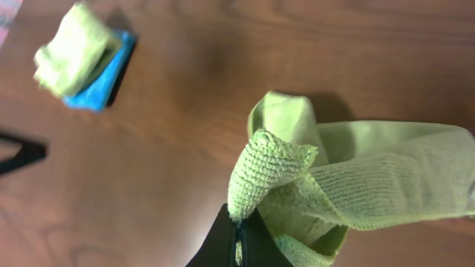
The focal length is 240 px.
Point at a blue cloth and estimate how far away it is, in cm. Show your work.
Position in the image: (91, 99)
Edges: (79, 108), (134, 36)
Size in pixels = √((134 - 79)² + (108 - 36)²) = 91 px
Actual size ≈ 17.2 cm
Depth = focal length · actual size / size in pixels = 240 · 17.2 / 91 = 45.4 cm
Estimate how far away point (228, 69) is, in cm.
36.1
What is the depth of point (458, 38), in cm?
25.4
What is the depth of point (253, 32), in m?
0.359
